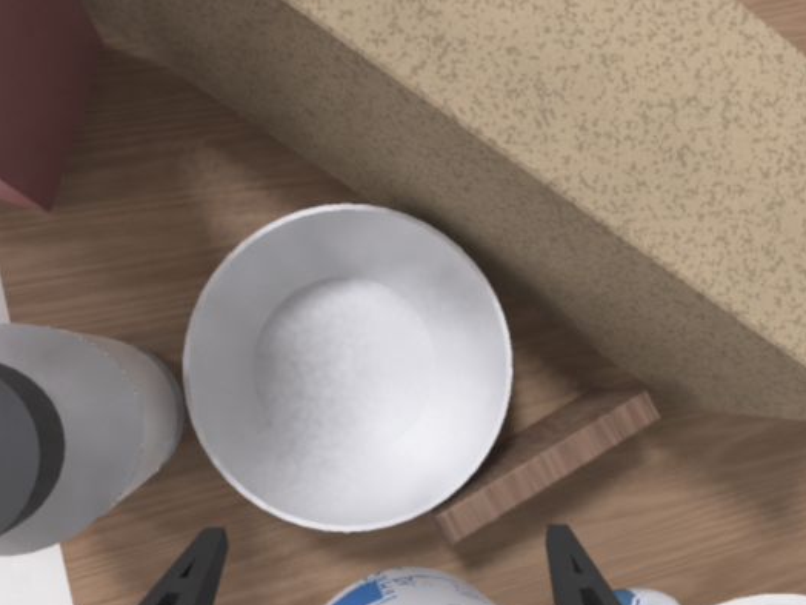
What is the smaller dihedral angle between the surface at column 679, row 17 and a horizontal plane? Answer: 0 deg.
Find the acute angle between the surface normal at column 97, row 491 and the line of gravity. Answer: 67 deg.
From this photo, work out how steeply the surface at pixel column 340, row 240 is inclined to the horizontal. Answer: 60 deg.
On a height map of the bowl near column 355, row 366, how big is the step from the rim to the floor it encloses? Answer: 0.03 meters.
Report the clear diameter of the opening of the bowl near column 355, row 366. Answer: 0.08 meters.
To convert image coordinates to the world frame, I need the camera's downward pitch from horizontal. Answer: 79 deg.
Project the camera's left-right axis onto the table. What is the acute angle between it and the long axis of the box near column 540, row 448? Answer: 28 deg.
